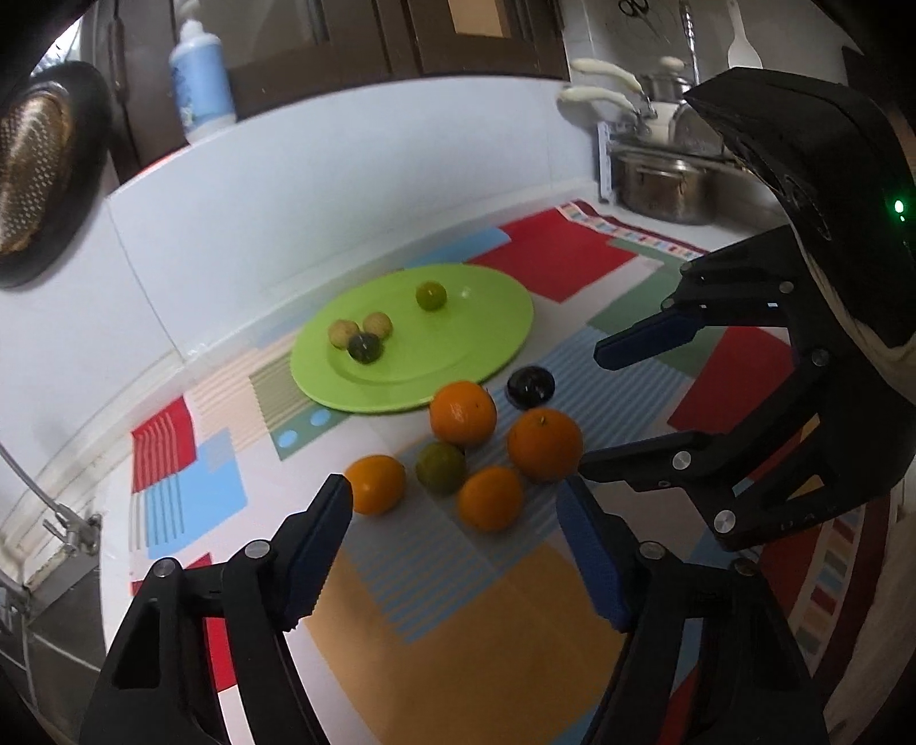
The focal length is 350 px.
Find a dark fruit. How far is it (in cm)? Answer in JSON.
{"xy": [529, 386], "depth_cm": 21.7}
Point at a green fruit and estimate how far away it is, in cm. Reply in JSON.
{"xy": [440, 469], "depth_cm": 18.5}
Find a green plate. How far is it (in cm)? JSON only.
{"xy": [465, 340], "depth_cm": 29.4}
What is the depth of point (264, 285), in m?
0.329
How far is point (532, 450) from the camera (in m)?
0.173
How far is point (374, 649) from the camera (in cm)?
13.3
